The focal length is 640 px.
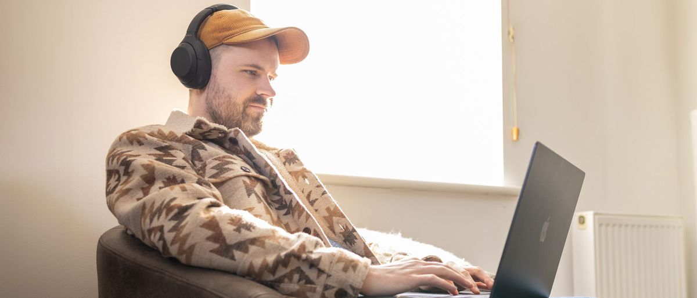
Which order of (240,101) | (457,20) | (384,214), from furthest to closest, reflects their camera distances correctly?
(457,20)
(384,214)
(240,101)

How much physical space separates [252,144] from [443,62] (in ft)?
4.40

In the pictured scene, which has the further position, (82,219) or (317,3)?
(317,3)

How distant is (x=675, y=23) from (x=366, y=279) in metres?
2.67

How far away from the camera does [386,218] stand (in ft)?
7.43

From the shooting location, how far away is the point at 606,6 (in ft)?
9.59

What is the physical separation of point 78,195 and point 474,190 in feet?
4.68

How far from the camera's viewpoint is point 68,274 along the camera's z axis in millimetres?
1623

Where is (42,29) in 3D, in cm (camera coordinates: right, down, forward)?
(-79, -31, 164)

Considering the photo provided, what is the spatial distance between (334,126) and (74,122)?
0.98 metres

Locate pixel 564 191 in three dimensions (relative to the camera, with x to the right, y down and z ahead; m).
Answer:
(0.40, 0.08, 1.20)

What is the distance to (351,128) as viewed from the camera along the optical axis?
2416 millimetres

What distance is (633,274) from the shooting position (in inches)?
103

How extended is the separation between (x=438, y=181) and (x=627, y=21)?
132cm

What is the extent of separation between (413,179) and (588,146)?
37.0 inches

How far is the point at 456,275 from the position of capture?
3.70 feet

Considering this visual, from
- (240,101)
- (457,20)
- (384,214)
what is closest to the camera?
(240,101)

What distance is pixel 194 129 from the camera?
1313 mm

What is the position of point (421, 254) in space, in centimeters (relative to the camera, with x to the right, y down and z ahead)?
(19, 27, 164)

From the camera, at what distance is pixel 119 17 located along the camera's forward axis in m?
1.77

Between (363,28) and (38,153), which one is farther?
(363,28)

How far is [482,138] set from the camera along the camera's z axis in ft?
8.71
